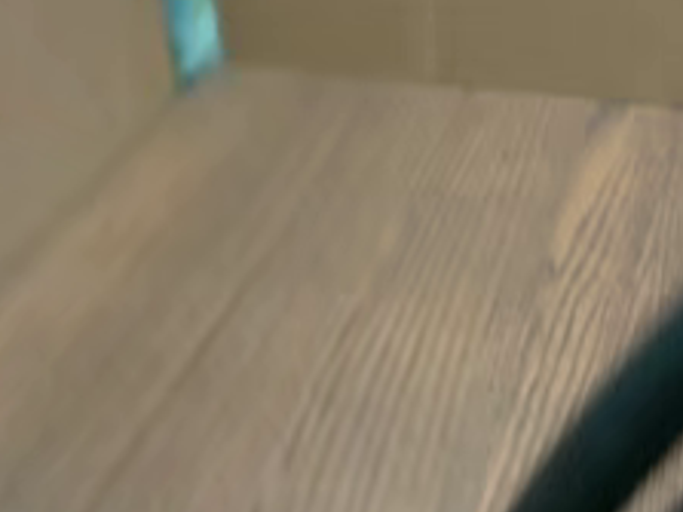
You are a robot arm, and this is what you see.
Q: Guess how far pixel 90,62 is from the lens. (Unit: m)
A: 0.808
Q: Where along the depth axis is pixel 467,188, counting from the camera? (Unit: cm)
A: 77.6
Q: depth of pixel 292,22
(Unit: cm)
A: 94.0
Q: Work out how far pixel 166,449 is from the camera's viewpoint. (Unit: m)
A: 0.586
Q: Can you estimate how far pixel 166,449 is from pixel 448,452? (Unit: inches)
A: 6.3
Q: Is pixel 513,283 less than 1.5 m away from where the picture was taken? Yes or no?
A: yes
